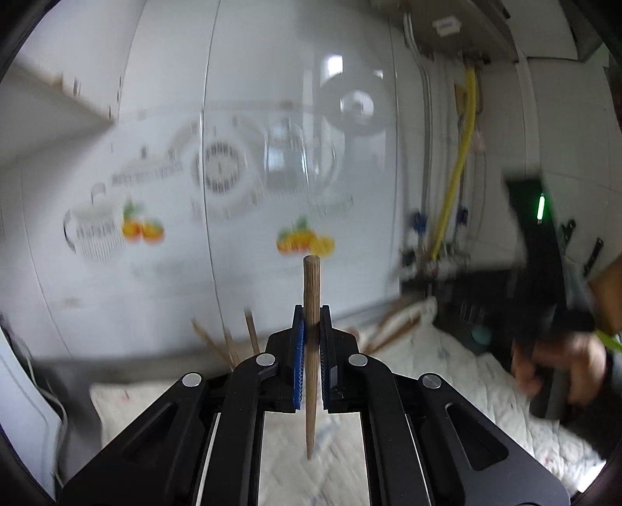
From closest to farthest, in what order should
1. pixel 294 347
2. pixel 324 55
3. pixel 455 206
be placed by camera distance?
pixel 294 347, pixel 324 55, pixel 455 206

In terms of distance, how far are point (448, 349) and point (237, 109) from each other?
627 mm

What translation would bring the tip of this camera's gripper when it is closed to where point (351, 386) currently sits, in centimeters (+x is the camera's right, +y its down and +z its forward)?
(1.3, 1.1, -5.9)

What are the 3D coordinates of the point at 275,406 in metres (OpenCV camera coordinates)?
(-0.012, 0.050, 0.065)

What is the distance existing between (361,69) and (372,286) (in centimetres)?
41.2

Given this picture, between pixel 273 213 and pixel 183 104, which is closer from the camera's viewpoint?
pixel 183 104

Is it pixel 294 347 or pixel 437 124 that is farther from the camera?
pixel 437 124

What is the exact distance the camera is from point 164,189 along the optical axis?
10.20 inches

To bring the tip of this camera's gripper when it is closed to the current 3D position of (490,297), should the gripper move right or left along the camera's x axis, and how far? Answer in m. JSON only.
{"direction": "right", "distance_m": 0.119}

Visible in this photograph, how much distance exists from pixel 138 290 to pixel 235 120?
27.4 centimetres

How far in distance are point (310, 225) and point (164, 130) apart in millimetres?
255

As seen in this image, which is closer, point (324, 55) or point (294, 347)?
point (294, 347)

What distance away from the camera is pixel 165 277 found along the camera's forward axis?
291 mm

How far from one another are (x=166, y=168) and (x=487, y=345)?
29.92 inches

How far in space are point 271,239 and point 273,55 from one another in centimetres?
28.0

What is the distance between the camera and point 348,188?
0.38 metres

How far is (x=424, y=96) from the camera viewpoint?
32.8cm

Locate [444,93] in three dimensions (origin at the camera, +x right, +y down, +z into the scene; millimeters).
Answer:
(311, -374, 412)

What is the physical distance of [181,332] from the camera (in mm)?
323

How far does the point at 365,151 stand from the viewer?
1.215 feet

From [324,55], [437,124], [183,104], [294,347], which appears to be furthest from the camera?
[437,124]

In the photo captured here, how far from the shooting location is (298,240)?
366 millimetres

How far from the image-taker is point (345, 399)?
2.58 inches

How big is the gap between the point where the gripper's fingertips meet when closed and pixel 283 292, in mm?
257

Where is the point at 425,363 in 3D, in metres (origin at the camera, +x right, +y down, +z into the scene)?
(0.245, 0.243, 0.440)

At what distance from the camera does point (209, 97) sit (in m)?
0.25

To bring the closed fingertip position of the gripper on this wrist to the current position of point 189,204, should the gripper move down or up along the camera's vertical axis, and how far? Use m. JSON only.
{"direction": "up", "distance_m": 0.097}
